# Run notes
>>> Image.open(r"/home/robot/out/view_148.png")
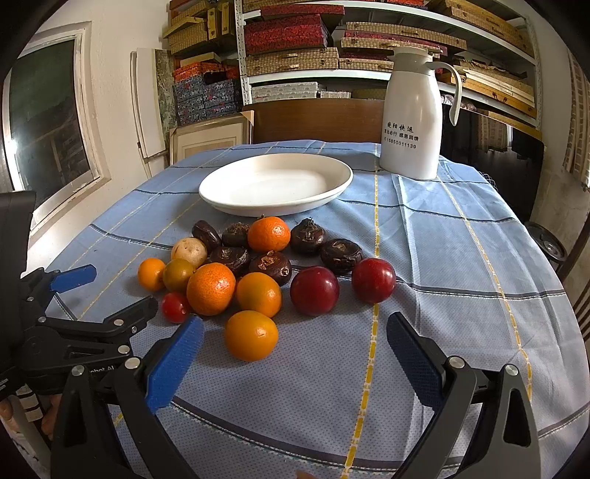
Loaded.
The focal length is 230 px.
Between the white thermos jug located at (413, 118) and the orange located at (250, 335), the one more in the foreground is the orange.
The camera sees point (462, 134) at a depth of 1233 millimeters.
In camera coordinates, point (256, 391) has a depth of 133 millimeters.
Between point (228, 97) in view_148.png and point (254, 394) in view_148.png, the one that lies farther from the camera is point (228, 97) in view_148.png.
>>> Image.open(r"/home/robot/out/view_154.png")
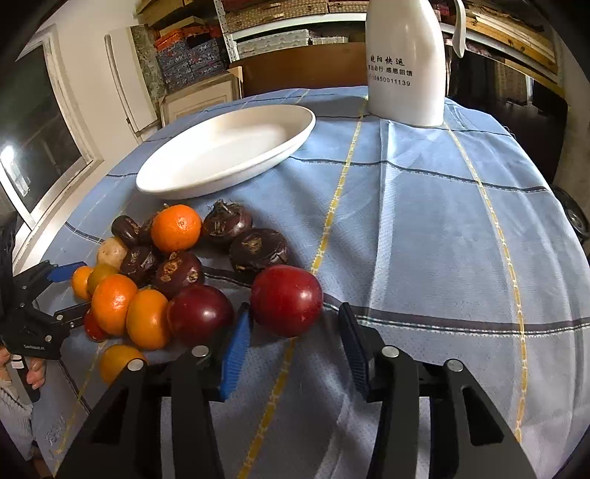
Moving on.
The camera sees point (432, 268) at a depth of 133 millimeters.
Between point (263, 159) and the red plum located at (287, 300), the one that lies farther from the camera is point (263, 159).
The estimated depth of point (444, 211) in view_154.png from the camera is 162 millimeters.
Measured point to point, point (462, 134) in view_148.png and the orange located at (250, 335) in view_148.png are 1956 millimeters apart.
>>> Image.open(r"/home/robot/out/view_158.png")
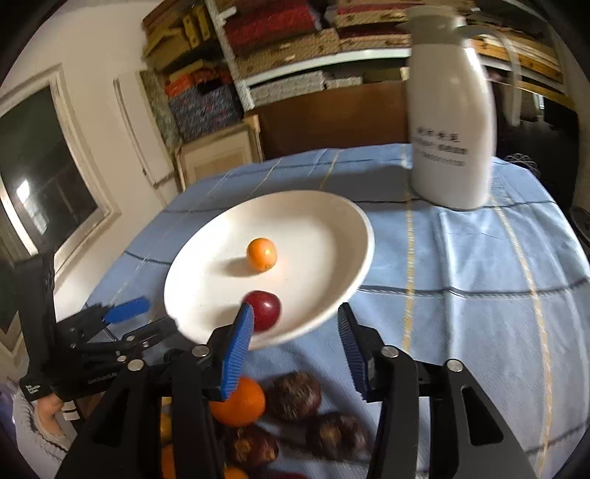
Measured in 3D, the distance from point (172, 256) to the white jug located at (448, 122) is 478 millimeters.
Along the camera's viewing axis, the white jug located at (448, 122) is 200 millimeters out.
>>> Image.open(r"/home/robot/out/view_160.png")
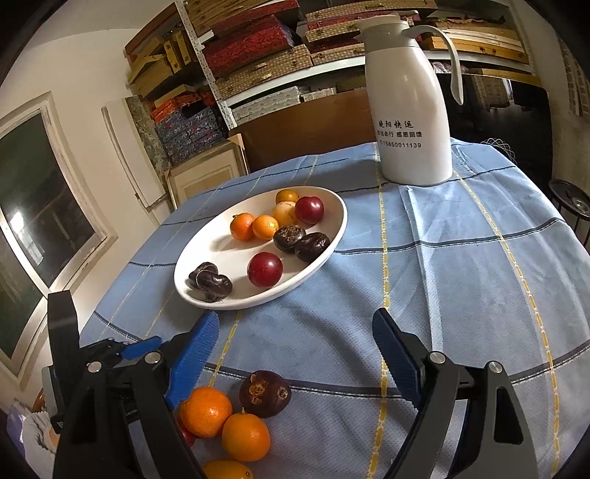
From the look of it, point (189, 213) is 589 millimeters from the camera.
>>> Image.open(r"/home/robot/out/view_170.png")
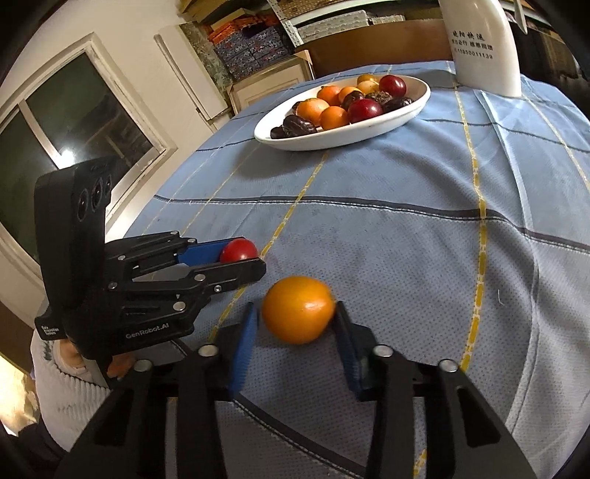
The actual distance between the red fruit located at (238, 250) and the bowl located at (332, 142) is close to 139 millimeters.
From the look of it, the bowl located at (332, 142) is 205 millimeters from the camera.
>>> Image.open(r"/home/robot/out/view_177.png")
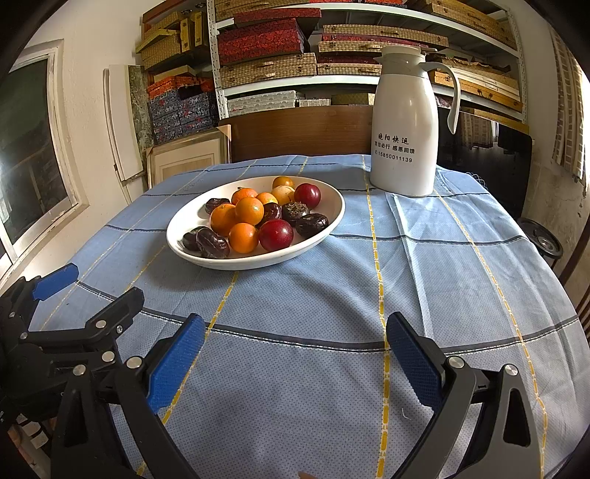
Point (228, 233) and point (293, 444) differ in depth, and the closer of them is point (293, 444).
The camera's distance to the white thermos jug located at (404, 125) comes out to 318 millimeters.
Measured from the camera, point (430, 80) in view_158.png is 187 millimeters away.
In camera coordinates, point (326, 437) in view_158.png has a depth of 111 millimeters.
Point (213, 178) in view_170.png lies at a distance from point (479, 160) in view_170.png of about 367 millimeters.
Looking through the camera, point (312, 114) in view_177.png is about 1019 millimeters away.
